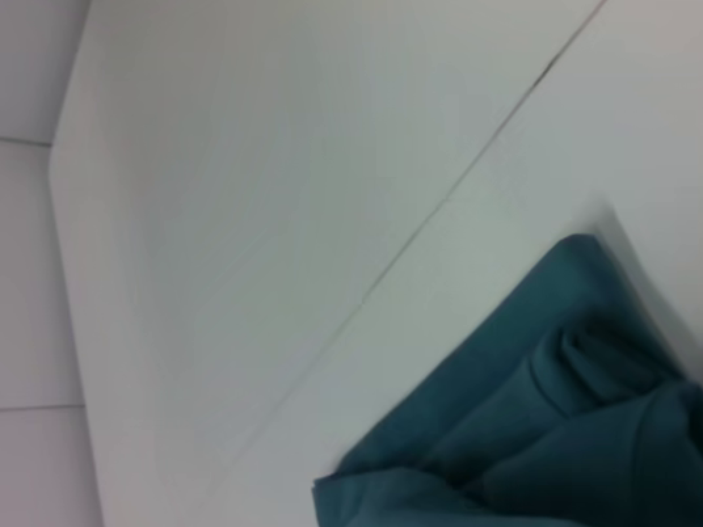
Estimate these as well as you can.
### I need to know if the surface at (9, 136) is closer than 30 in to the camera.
Nope

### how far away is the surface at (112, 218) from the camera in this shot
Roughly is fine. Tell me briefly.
That's 33 in.

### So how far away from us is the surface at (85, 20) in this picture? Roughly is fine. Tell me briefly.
Roughly 38 in from the viewpoint.

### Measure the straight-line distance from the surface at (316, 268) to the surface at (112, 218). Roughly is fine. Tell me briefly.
Straight line: 17 in.

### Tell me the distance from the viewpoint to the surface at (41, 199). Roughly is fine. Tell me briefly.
Somewhere near 42 in.

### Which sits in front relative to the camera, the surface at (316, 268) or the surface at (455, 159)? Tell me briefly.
The surface at (455, 159) is nearer.

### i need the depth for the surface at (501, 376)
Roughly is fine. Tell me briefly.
Close to 13 in.

